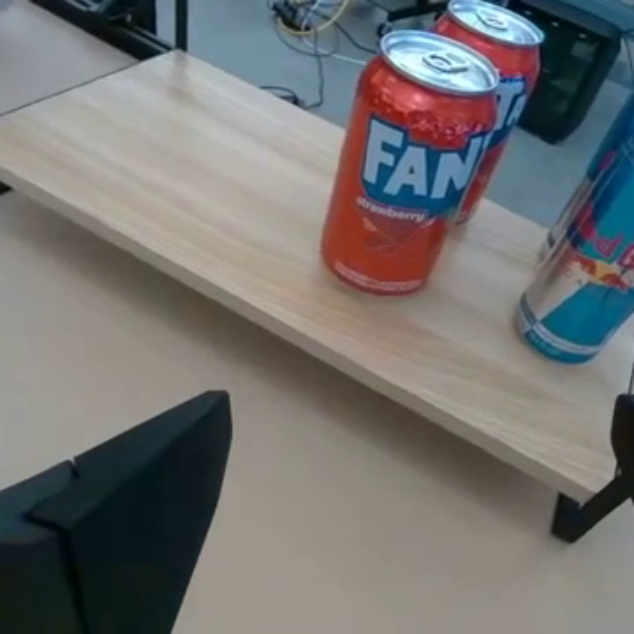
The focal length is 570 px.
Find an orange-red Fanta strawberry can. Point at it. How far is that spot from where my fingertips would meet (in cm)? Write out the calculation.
Where the fingertips would meet: at (431, 416), depth ≈ 10.9 cm
Orange-red Fanta strawberry can: at (423, 113), depth ≈ 23.1 cm
Forward = object depth - fingertip depth = 23.1 - 10.9 = 12.2 cm
Right of the fingertips ≈ 0.9 cm
Down from the fingertips ≈ -10.1 cm
Straight-line distance = √(forward² + right² + down²) = √(12.2² + 0.9² + (-10.1)²) = 15.9 cm
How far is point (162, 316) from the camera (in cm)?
32.9
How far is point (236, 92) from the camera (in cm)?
42.8
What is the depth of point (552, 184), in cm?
201.6
